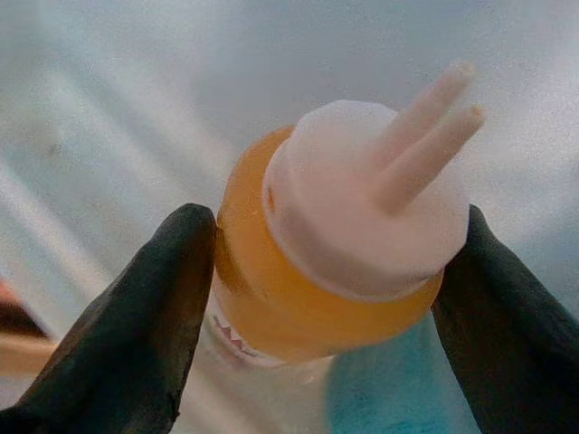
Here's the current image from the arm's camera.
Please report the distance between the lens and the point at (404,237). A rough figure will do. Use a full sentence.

Measured from the camera, the point at (404,237) is 63 mm away.

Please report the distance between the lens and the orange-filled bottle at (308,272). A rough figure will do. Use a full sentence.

Measured from the camera, the orange-filled bottle at (308,272) is 64 mm away.

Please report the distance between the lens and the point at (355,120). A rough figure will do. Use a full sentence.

Measured from the camera, the point at (355,120) is 70 mm away.

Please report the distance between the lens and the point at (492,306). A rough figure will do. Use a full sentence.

Measured from the camera, the point at (492,306) is 66 mm away.

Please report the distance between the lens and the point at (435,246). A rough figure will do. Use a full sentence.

Measured from the camera, the point at (435,246) is 66 mm away.

